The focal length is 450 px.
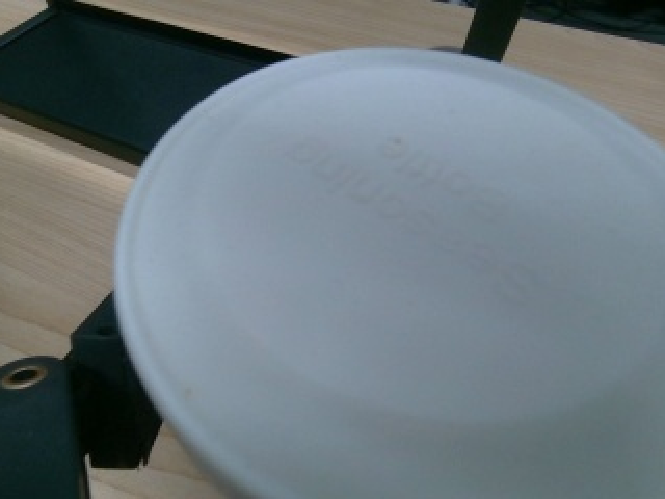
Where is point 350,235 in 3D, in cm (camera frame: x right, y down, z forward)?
(0.3, -0.2, 7.6)

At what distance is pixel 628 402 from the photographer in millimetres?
64

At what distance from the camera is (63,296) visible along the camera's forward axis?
204mm

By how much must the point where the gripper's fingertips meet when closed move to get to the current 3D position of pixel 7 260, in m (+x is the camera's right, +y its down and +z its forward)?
(-0.163, -0.001, 0.100)

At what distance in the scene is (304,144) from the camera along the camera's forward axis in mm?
88

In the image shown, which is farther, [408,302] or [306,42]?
[306,42]

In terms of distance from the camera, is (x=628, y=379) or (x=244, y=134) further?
(x=244, y=134)

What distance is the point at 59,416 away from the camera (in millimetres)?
59

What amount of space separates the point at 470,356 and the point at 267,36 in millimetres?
352

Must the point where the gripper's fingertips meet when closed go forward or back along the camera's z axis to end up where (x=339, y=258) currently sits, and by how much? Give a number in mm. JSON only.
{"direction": "back", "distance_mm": 39}

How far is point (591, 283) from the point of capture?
74 millimetres

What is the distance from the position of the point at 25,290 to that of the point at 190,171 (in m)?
0.175

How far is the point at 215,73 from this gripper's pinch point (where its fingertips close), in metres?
0.252

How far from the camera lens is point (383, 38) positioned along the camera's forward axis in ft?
1.192

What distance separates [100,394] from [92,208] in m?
0.196

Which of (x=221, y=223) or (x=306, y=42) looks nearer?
(x=221, y=223)

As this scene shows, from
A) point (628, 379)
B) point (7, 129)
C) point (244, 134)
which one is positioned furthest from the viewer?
point (7, 129)

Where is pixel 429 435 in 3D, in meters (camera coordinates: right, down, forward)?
(0.012, 0.024, 0.059)

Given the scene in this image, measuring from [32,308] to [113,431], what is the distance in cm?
16.4

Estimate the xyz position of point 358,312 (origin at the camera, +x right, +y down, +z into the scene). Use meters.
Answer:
(0.004, 0.009, 0.068)

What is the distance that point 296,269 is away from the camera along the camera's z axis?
7.2 centimetres

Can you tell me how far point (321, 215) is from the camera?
78 mm

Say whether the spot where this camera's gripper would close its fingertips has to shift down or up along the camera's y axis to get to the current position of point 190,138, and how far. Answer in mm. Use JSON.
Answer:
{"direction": "up", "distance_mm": 28}

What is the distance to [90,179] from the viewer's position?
9.83 inches

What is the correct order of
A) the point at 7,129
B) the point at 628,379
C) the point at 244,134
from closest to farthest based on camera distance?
the point at 628,379 → the point at 244,134 → the point at 7,129

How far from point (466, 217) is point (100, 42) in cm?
34.3
